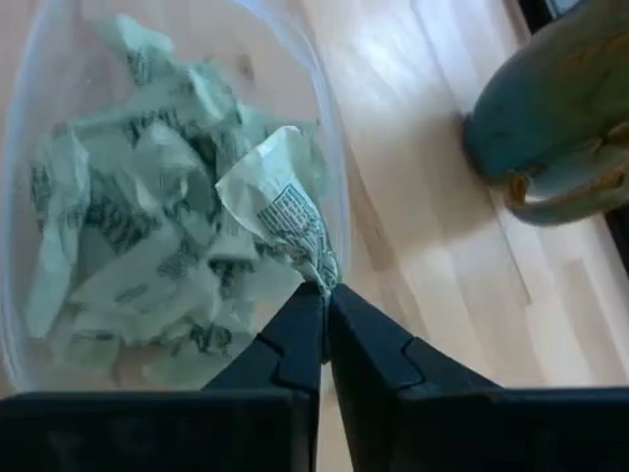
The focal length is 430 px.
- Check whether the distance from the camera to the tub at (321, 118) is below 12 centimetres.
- no
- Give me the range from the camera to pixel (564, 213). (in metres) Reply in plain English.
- In camera coordinates, pixel (564, 213) has a depth of 0.183 metres.
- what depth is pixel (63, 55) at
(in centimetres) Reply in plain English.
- Seen from the camera, pixel (63, 55) lies at a depth of 15.7 centimetres.
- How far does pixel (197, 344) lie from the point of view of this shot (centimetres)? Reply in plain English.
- The camera is separated from pixel (197, 344) by 13.0 centimetres.
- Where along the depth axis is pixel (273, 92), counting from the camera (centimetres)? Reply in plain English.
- In this image, the depth of pixel (273, 92) is roughly 20.5 centimetres.
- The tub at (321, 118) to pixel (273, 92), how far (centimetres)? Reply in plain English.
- The real-world distance between the tub at (321, 118) and pixel (273, 92) is approximately 2.7 centimetres.
